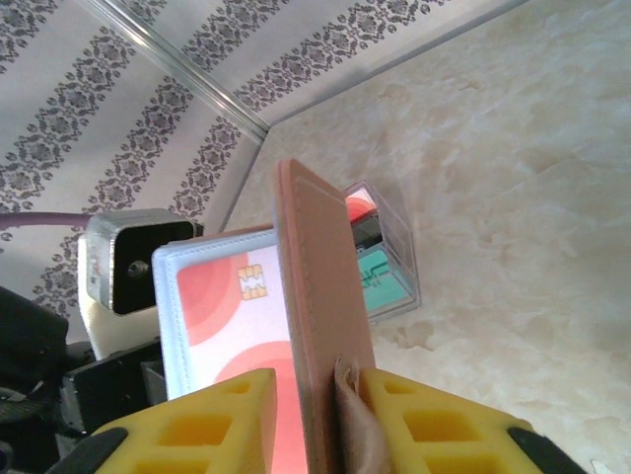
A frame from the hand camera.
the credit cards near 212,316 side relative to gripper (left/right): Left.
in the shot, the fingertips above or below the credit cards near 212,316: Below.
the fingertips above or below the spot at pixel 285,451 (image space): Above.
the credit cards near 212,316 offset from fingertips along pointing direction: 43 millimeters.
